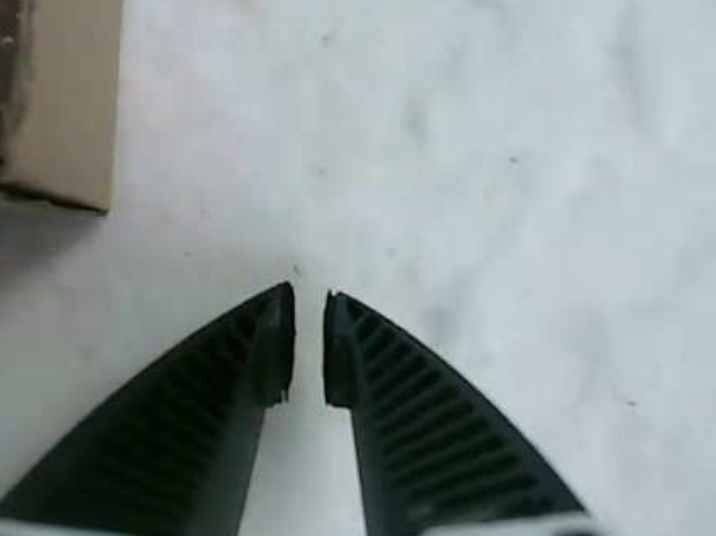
Euclidean distance the surface at x=193, y=33 to the surface at x=75, y=295: 7 cm
real distance the surface at x=319, y=28 to the surface at x=473, y=319: 9 cm
camera depth of the surface at x=472, y=303: 19 cm
